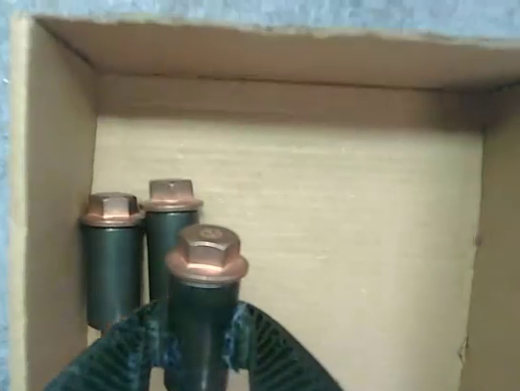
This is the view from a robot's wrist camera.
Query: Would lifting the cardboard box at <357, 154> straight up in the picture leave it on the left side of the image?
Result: No.
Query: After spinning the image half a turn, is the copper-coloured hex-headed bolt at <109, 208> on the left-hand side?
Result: No.
